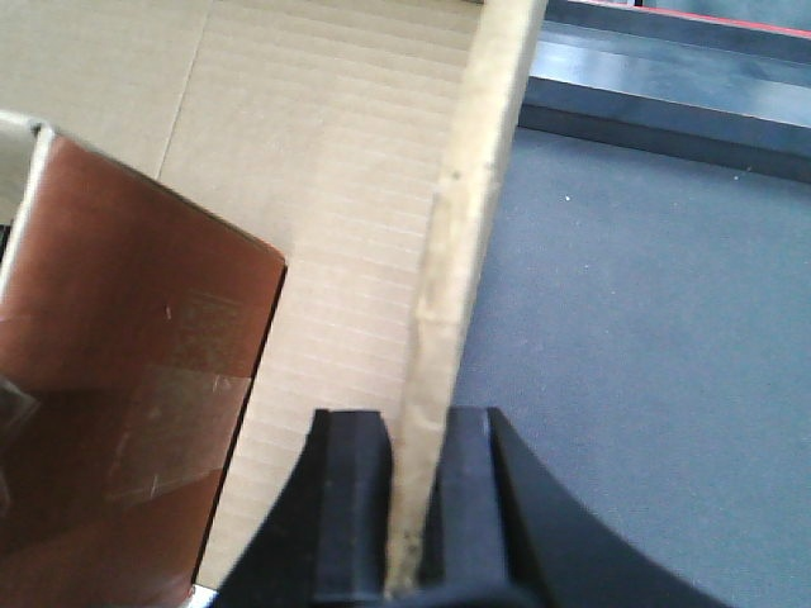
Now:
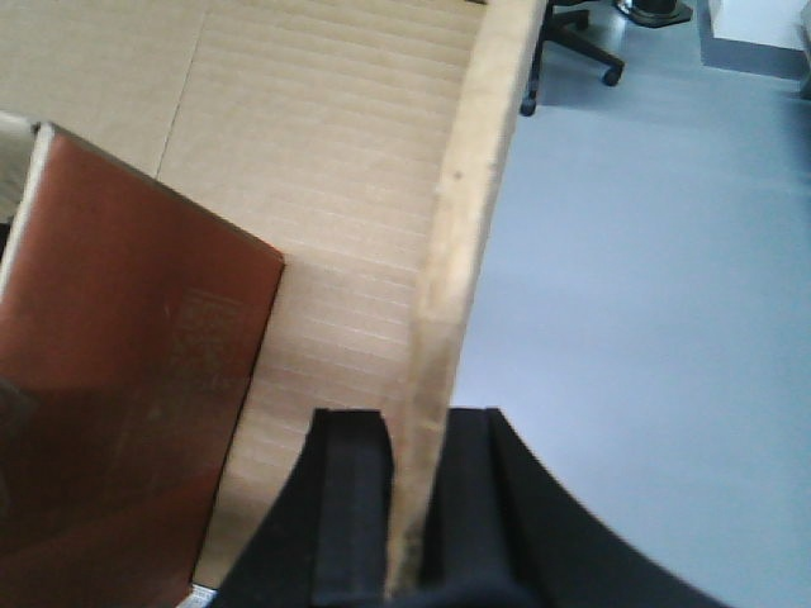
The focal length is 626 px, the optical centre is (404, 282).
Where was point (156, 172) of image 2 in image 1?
[157, 174]
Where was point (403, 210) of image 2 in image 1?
[403, 211]
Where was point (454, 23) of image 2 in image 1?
[454, 22]
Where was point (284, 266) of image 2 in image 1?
[286, 267]
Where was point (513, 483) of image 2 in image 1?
on the gripper
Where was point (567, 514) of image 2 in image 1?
on the gripper
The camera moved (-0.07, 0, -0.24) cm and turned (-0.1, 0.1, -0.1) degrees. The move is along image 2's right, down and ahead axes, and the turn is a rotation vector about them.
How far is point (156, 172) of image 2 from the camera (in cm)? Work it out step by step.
Match in image 1: (157, 174)
Lens distortion: small
Without the rotation = (157, 174) rotated by (0.1, -0.1, 0.1) degrees = (156, 172)
Shift in x = 156 − 156 = 0 px, too small to triangulate
Depth ≈ 28.2 cm
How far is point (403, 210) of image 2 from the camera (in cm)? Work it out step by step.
Match in image 1: (403, 211)
Lens distortion: small
Without the rotation = (403, 211) rotated by (0.1, -0.1, 0.1) degrees = (402, 210)
Shift in x = 402 − 403 = -1 px, too small to triangulate
Depth ≈ 27.9 cm
